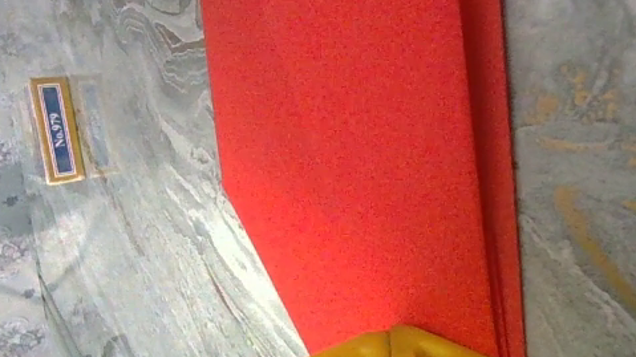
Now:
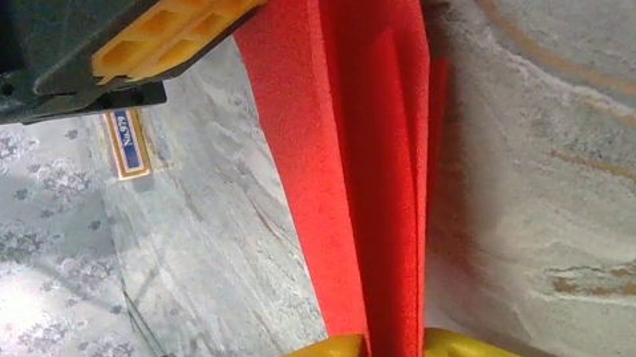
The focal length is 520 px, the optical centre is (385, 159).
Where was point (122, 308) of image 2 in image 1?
[36, 292]
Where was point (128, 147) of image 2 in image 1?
[59, 149]
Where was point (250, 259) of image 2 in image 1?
[197, 321]
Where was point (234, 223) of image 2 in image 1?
[182, 277]
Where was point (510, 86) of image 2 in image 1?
[585, 319]
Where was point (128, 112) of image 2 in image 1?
[62, 103]
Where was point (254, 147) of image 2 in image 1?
[217, 215]
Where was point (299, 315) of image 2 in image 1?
out of view
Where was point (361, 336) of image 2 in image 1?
on the gripper
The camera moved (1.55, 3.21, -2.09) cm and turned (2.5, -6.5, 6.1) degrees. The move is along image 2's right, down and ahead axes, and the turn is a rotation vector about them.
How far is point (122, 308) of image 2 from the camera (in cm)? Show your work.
In image 1: (36, 292)
Lens distortion: small
With the camera's turn undone = (36, 292) rotated by (-2.5, 6.5, -6.1) degrees = (128, 339)
Shift in y = 339 - 308 = 31 px
Pixels from centre = 339 - 159 = 180 px
Depth = (focal length × move down - pixels from centre × move ahead) / shift = (520 × 3.21 - 180 × (-2.09)) / 31 = (1669.2 - (-376.2)) / 31 = 2045.4 / 31 = 66.0 cm
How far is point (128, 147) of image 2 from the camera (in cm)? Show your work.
In image 1: (59, 149)
Lens distortion: small
With the camera's turn undone = (59, 149) rotated by (-2.5, 6.5, -6.1) degrees = (137, 201)
Shift in y = 201 - 147 = 54 px
Pixels from centre = 201 - 159 = 42 px
Depth = (focal length × move down - pixels from centre × move ahead) / shift = (520 × 3.21 - 42 × (-2.09)) / 54 = (1669.2 - (-87.78)) / 54 = 1756.98 / 54 = 32.5 cm
